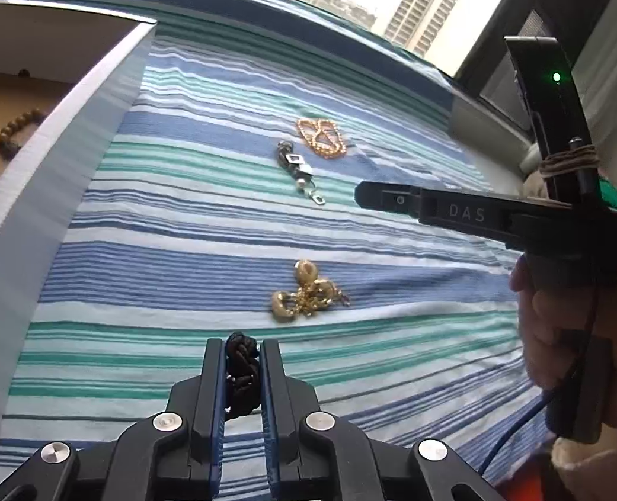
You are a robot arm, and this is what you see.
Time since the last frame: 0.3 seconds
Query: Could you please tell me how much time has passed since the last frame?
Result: It has been 0.3 seconds since the last frame.
Query: Find the distance between the spot at pixel (301, 9) and the spot at pixel (328, 131). Answer in millimeters.
Result: 367
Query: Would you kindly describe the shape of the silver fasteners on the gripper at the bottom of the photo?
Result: The silver fasteners are round.
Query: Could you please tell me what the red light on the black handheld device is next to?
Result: The light is actually green.
Query: In the actual world, the spot at pixel (492, 87) is how far from the striped bedspread seen at (184, 221), in millimeters?
Result: 1331
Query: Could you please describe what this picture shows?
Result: A black gripper holds a dark item above a striped cloth with several pieces of jewellery-like items on it, beside a white-sided box and a hand holding a black device marked DAS.
